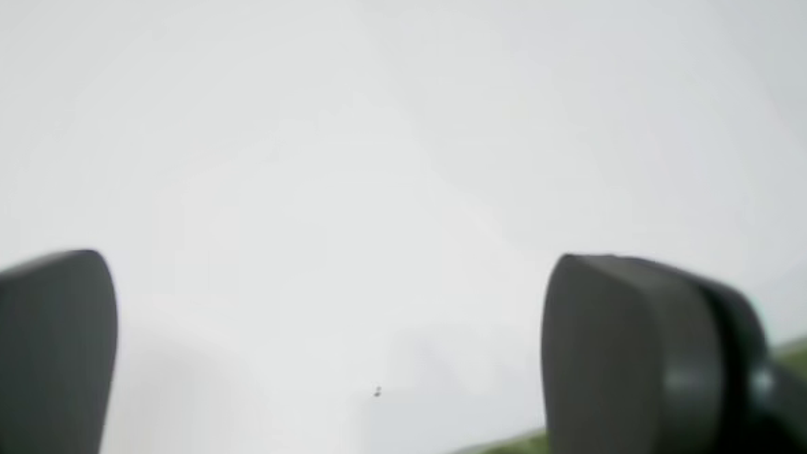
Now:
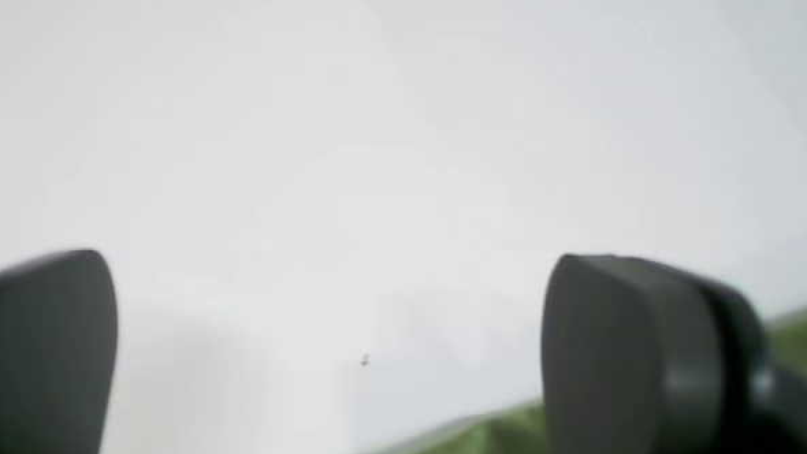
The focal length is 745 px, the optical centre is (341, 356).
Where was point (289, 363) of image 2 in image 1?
[303, 393]
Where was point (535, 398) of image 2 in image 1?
[538, 420]
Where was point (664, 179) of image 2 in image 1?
[656, 220]
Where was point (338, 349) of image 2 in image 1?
[349, 380]
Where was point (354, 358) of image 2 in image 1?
[365, 389]
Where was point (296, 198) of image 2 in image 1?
[309, 237]
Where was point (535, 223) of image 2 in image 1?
[536, 261]
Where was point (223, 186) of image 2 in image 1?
[240, 226]
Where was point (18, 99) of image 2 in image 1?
[45, 143]
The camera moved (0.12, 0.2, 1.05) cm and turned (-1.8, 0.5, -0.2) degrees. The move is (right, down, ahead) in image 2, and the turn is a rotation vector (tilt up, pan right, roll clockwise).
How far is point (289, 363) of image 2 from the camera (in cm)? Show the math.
Match in image 1: (303, 393)
Lens distortion: small
With the camera's turn undone = (303, 393) rotated by (1.8, -0.5, 0.2) degrees = (296, 369)
Disparity in x = 296 - 289 = 7 px, too small to triangulate
Depth ≈ 20.8 cm
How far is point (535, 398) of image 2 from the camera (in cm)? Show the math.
Match in image 1: (538, 420)
Lens distortion: small
With the camera's turn undone = (538, 420) rotated by (1.8, -0.5, 0.2) degrees = (530, 397)
Disparity in x = 530 - 535 = -5 px, too small to triangulate
Depth ≈ 18.6 cm
